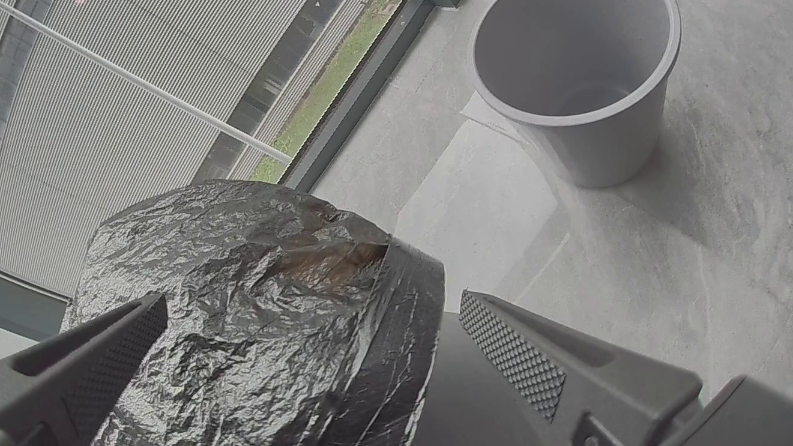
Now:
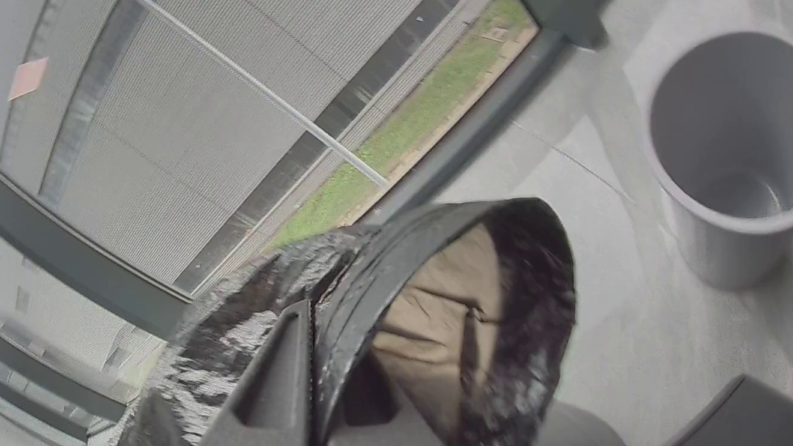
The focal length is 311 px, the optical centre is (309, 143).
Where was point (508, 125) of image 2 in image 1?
[385, 85]
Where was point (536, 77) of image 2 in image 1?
[405, 38]
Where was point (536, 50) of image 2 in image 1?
[403, 17]
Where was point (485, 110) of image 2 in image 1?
[362, 75]
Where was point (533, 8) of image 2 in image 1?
out of view
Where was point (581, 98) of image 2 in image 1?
[447, 49]
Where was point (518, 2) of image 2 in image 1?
out of view
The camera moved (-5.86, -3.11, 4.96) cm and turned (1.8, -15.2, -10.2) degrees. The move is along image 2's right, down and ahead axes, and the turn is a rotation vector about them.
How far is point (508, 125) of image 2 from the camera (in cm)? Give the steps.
In image 1: (385, 85)
Lens distortion: too large to triangulate
Depth by eye ≈ 70.6 cm
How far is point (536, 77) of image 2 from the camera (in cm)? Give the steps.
In image 1: (405, 38)
Lens distortion: too large to triangulate
Depth by eye ≈ 66.2 cm
